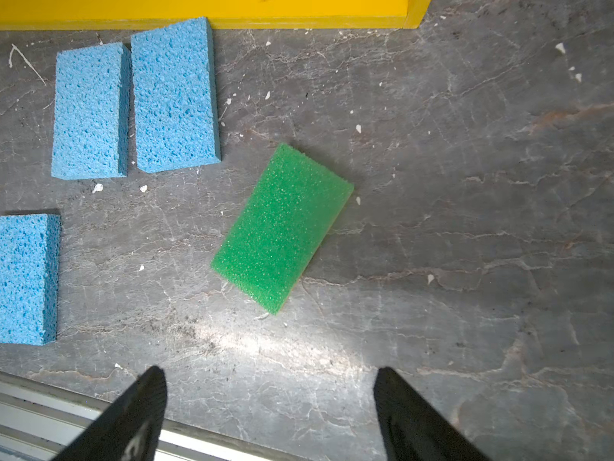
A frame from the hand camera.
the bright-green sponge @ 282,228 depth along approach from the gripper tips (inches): 4.9
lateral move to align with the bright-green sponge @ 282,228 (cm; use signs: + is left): -1.1
